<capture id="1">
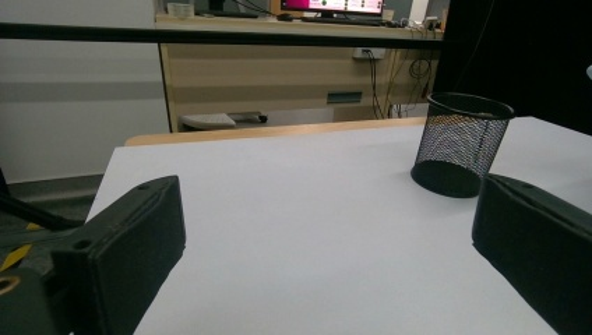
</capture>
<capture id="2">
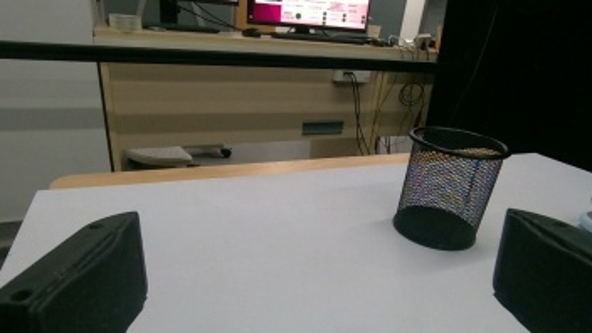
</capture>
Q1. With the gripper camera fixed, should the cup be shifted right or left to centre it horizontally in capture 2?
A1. left

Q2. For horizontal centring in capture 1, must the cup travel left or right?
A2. left

